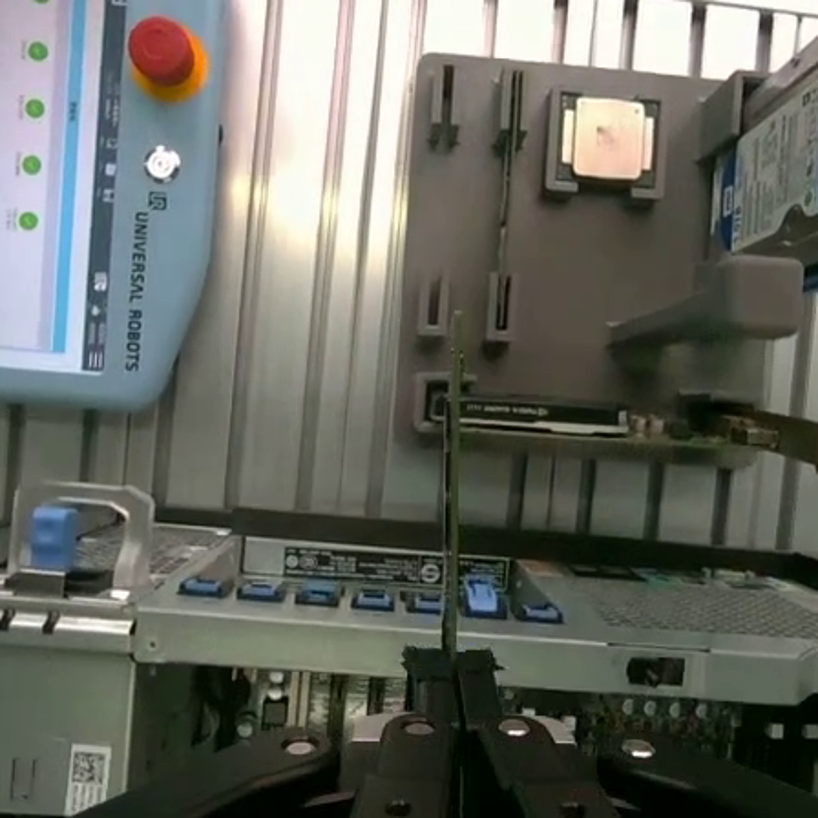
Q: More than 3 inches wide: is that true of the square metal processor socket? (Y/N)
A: N
